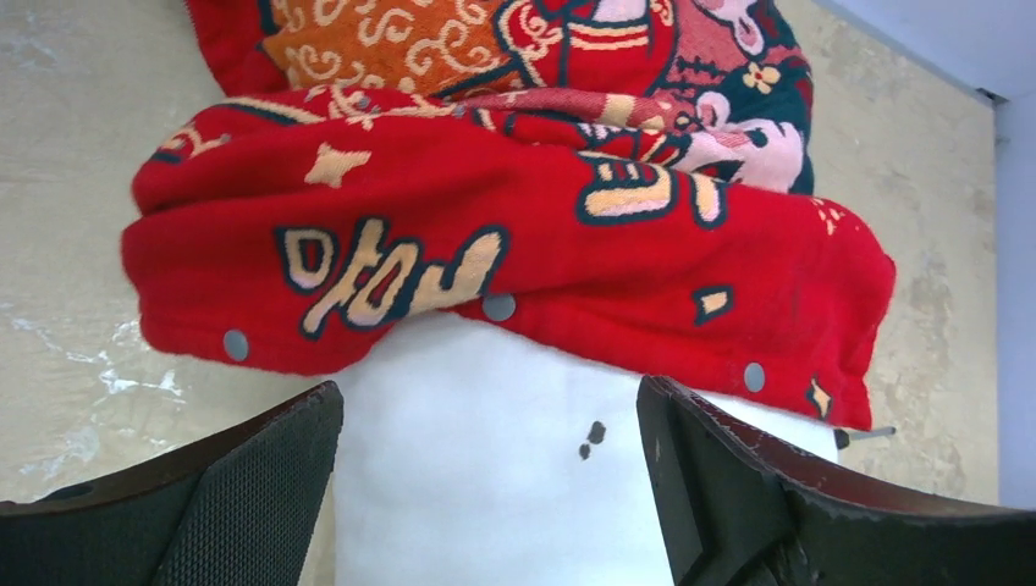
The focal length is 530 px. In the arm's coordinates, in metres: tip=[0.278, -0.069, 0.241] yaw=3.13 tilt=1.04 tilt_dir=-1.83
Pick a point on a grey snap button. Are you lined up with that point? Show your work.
Grey snap button: pixel (497, 304)
Going straight down, the gripper lands at: (428, 381)
Gap right in the image ≈ 0.023 m
Gap up in the image ≈ 0.031 m
Image right, in the arm's axes = (cos(yaw), sin(yaw)) = (cos(3.13), sin(3.13)) = (-1.000, 0.012)
Image up, in the arm's axes = (-sin(yaw), cos(yaw)) = (-0.012, -1.000)
Move = gap right * image right + gap up * image up = 0.023 * (-1.000, 0.012) + 0.031 * (-0.012, -1.000) = (-0.023, -0.031) m
Goal = tip + move = (0.278, -0.069) + (-0.023, -0.031) = (0.255, -0.100) m
Distance to move = sqrt((-0.023)^2 + (-0.031)^2) = 0.039 m
Lined up (within 0.02 m)? 0.039 >= 0.02, so no
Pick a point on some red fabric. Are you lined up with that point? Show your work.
Red fabric: pixel (620, 241)
Going straight down, the gripper lands at: (428, 381)
Gap right in the image ≈ 0.057 m
Gap up in the image ≈ 0.053 m
Image right, in the arm's axes = (cos(yaw), sin(yaw)) = (cos(3.13), sin(3.13)) = (-1.000, 0.012)
Image up, in the arm's axes = (-sin(yaw), cos(yaw)) = (-0.012, -1.000)
Move = gap right * image right + gap up * image up = 0.057 * (-1.000, 0.012) + 0.053 * (-0.012, -1.000) = (-0.058, -0.052) m
Goal = tip + move = (0.278, -0.069) + (-0.058, -0.052) = (0.220, -0.121) m
Distance to move = sqrt((-0.058)^2 + (-0.052)^2) = 0.078 m
Lined up (within 0.02 m)? 0.078 >= 0.02, so no
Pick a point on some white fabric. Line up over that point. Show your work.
White fabric: pixel (477, 506)
Going straight down, the gripper lands at: (428, 381)
Gap right in the image ≈ 0.023 m
Gap up in the image ≈ -0.053 m
Image right, in the arm's axes = (cos(yaw), sin(yaw)) = (cos(3.13), sin(3.13)) = (-1.000, 0.012)
Image up, in the arm's axes = (-sin(yaw), cos(yaw)) = (-0.012, -1.000)
Move = gap right * image right + gap up * image up = 0.023 * (-1.000, 0.012) + (-0.053) * (-0.012, -1.000) = (-0.022, 0.053) m
Goal = tip + move = (0.278, -0.069) + (-0.022, 0.053) = (0.256, -0.016) m
Distance to move = sqrt((-0.022)^2 + 0.053^2) = 0.057 m
Lined up already (within 0.02 m)? 0.057 >= 0.02, so no
